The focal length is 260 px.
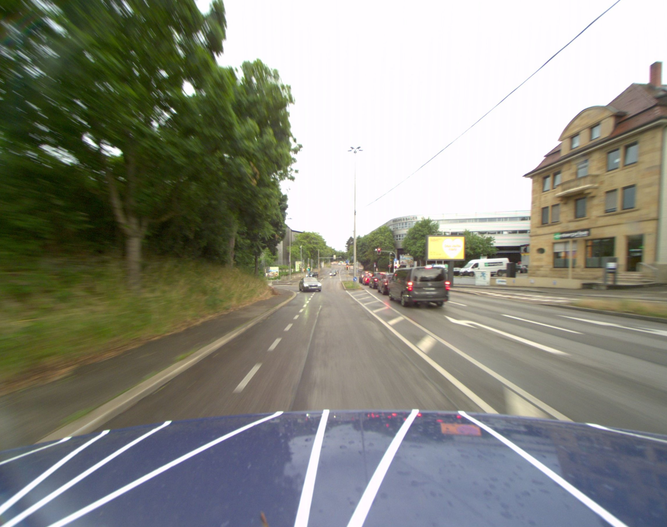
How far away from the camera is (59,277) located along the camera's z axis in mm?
6589

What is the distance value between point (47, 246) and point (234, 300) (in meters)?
6.42

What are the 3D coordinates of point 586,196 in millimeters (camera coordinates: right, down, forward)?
(21426, -5582, 23387)

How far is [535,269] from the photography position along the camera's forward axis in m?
28.1

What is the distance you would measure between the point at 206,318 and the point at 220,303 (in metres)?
1.40

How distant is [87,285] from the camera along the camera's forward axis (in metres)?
7.29

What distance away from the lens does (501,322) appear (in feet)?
30.0

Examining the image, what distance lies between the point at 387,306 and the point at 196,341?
32.6 feet

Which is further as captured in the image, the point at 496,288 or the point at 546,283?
the point at 496,288

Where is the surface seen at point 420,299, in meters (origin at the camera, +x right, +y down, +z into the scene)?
(3.74, 1.59, 11.45)

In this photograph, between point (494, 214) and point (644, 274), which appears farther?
point (494, 214)

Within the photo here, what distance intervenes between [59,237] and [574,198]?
112ft

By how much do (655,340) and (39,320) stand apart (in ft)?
45.7

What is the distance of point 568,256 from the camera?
25006mm

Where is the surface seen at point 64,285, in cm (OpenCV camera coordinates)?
(-640, 52, 606)

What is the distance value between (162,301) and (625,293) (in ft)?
85.2

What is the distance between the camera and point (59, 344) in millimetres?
4569

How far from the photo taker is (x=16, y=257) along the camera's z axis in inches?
247

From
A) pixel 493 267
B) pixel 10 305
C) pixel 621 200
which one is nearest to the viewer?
pixel 10 305

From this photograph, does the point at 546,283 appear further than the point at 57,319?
Yes

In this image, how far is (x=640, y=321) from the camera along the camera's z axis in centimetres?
848

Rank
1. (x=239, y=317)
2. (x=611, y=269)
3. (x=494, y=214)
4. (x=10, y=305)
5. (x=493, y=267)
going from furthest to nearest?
(x=494, y=214)
(x=493, y=267)
(x=611, y=269)
(x=239, y=317)
(x=10, y=305)

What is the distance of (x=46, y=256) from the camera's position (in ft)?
23.5
